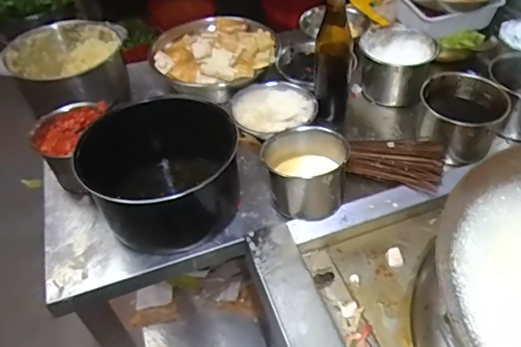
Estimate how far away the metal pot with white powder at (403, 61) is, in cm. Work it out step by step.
Opposite edges: (398, 24), (398, 107)
Actual size ≈ 17.6 cm
Size in pixels = 107 - 24 = 83 px
Focal length ≈ 460 px
Depth = focal length × actual size / size in pixels = 460 × 17.6 / 83 = 97.5 cm
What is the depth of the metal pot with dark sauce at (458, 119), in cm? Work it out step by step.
Opposite edges: (421, 112), (510, 112)
Actual size ≈ 16.3 cm
Size in pixels = 510 - 421 = 89 px
Depth = focal length × actual size / size in pixels = 460 × 16.3 / 89 = 84.2 cm
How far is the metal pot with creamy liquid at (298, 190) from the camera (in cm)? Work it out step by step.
Opposite edges: (304, 125), (304, 220)
Actual size ≈ 15.6 cm
Size in pixels = 220 - 125 = 95 px
Depth = focal length × actual size / size in pixels = 460 × 15.6 / 95 = 75.5 cm
